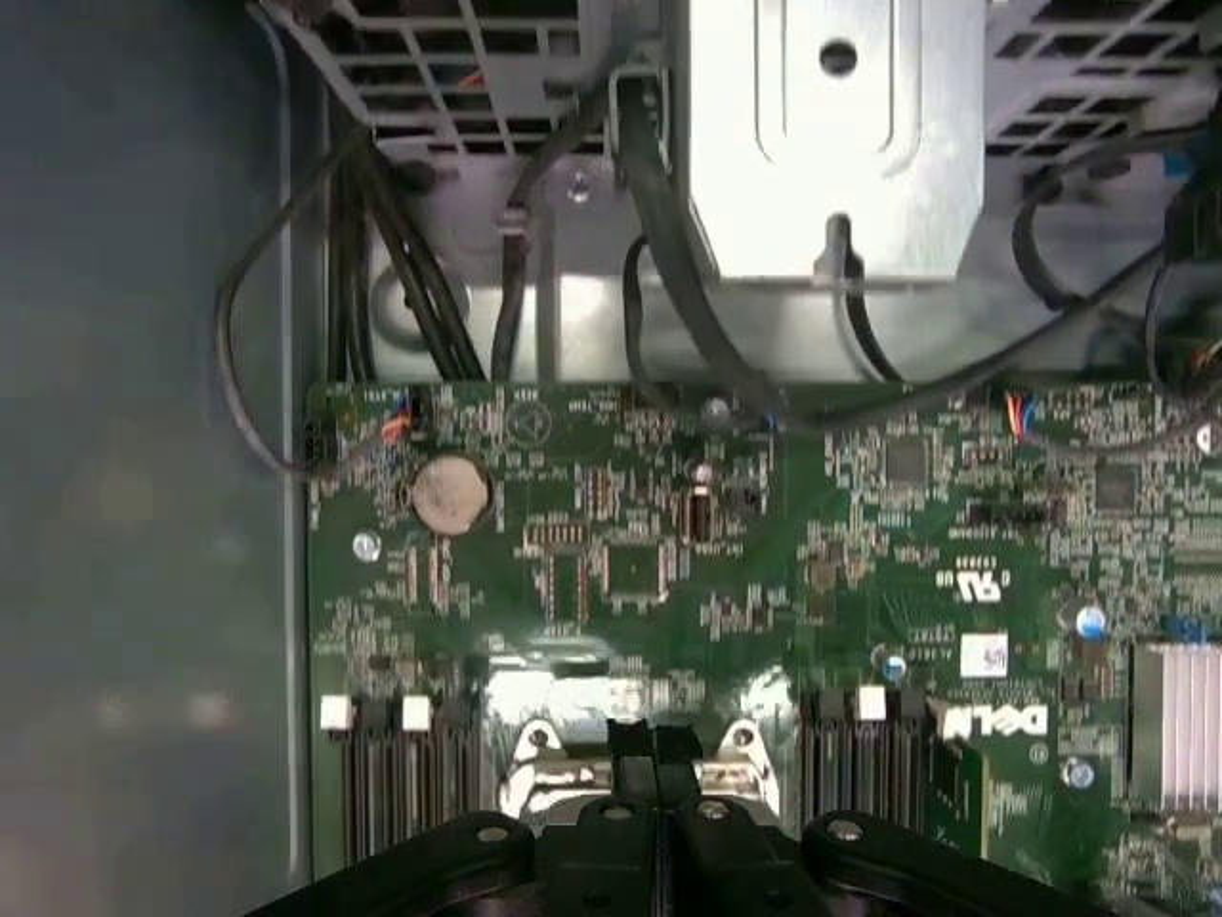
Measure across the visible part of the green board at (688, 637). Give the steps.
Real span ≈ 22.7 cm
Endpoints: (310, 622), (1128, 656)
Apparent span = √((1128 − 310)² + (656 − 622)²) = 819 px
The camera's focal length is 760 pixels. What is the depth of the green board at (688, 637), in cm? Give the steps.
Distance = focal length × real span ÷ apparent span = 760 × 22.7 ÷ 819 = 21.1 cm
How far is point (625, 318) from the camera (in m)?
0.213
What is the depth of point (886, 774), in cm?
20.5
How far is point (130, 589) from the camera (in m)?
0.135
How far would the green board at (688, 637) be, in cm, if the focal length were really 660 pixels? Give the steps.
Distance = focal length × real span ÷ apparent span = 660 × 22.7 ÷ 819 = 18.3 cm
